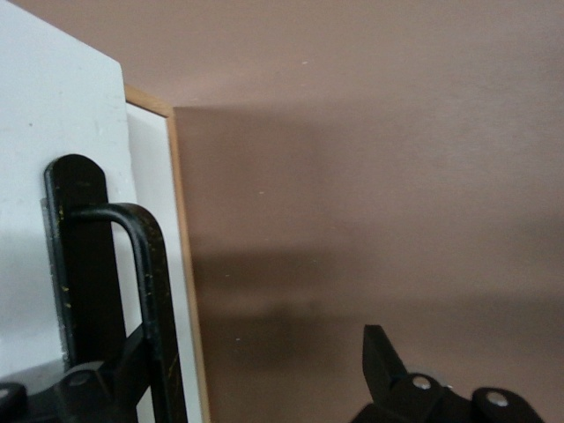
Query: Compare the depth of point (431, 156) and the drawer near (62, 159); which is closer to the camera?
Options: point (431, 156) | the drawer near (62, 159)
Result: the drawer near (62, 159)
Query: Order point (14, 166) and point (359, 36) by distance to the camera: which is closest?
Options: point (14, 166) | point (359, 36)
Result: point (14, 166)
Query: Range to point (137, 195)?
Options: 9 inches | 18 inches | 5 inches
Result: 9 inches
Query: How far off is point (314, 300) from whoever took this picture?
Options: 5 inches | 11 inches | 7 inches
Result: 11 inches
Query: What is the distance between the camera and point (500, 231)?
Options: 9 inches | 6 inches
Result: 9 inches
Query: What's the as-the-crow-flies distance from point (314, 300) to the drawer near (62, 159)?
Options: 16 inches | 8 inches | 4 inches
Result: 8 inches
Query: In three-dimensional space, how far apart are point (14, 166) and point (500, 231)?
Options: 6 inches | 11 inches
Result: 11 inches
Query: How far is point (316, 61) from me, looking through this camera?
Options: 2 inches | 10 inches | 21 inches | 5 inches
Result: 10 inches
